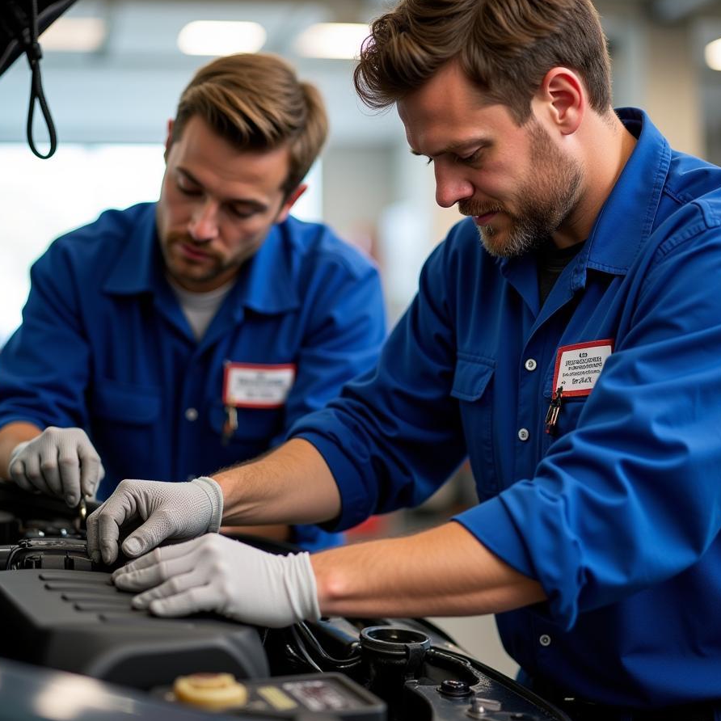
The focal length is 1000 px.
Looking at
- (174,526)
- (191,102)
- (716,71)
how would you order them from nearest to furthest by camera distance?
(174,526)
(191,102)
(716,71)

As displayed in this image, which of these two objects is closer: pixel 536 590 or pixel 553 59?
pixel 536 590

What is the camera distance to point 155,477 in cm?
192

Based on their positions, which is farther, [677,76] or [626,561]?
[677,76]

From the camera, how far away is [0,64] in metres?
1.39

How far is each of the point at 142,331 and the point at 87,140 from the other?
8.20m

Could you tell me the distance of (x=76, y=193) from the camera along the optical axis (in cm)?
941

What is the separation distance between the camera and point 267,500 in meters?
1.38

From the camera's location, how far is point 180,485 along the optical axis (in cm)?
126

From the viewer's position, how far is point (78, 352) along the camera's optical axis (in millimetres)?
1883

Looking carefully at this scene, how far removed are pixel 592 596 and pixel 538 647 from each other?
299 millimetres

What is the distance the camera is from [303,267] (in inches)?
79.7

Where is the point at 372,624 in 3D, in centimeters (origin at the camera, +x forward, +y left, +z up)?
(127, -1, -34)

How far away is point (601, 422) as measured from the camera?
38.1 inches

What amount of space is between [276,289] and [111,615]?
120cm

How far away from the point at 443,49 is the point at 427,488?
2.16 feet

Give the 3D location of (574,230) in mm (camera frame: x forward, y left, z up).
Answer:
(1299, -279, 169)

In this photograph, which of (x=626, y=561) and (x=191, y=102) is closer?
(x=626, y=561)

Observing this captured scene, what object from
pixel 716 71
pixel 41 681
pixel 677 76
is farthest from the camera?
pixel 716 71

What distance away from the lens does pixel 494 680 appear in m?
1.02

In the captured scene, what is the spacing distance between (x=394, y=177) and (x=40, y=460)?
8712mm

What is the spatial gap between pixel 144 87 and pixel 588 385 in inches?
297

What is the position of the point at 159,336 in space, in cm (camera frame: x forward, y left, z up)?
(194, 39, 5)
